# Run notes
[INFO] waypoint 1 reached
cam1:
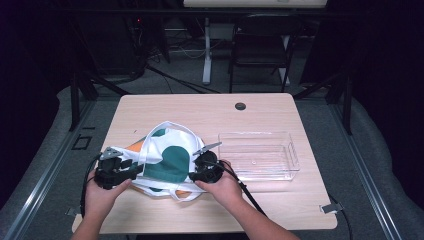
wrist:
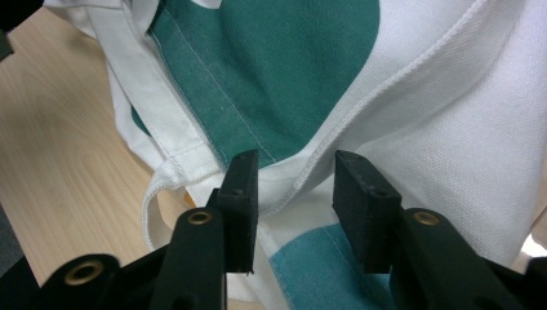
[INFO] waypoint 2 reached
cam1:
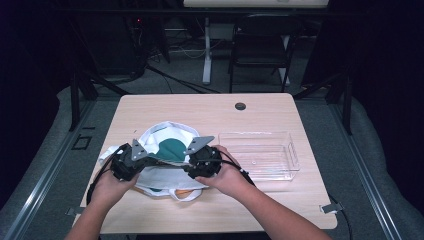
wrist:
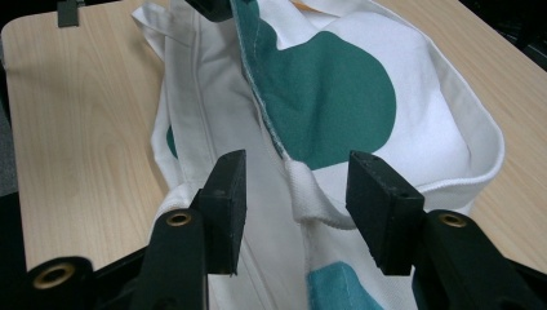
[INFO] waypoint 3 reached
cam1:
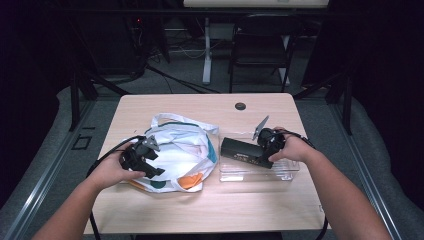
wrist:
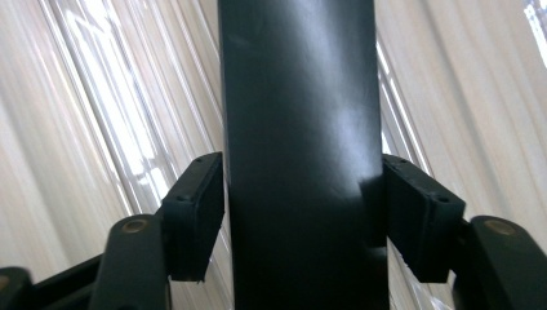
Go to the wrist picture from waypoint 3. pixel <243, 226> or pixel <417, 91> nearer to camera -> pixel <243, 226>
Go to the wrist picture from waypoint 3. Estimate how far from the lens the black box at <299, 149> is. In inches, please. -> 3.3 in
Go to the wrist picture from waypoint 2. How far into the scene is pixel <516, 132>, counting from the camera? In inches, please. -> 12.3 in
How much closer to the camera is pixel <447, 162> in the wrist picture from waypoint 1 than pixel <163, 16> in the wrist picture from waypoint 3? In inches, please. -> 2.4 in
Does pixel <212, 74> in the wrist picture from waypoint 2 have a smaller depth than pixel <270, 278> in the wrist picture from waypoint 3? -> no
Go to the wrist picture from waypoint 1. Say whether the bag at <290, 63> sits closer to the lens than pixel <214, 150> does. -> yes
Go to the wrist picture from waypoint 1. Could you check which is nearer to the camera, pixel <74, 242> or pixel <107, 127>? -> pixel <74, 242>
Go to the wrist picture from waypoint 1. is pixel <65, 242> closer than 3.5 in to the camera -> no
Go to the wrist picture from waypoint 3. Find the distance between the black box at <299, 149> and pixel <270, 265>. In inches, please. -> 1.4 in
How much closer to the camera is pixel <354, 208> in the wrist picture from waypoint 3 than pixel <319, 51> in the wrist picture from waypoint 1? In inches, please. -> 2.0 in
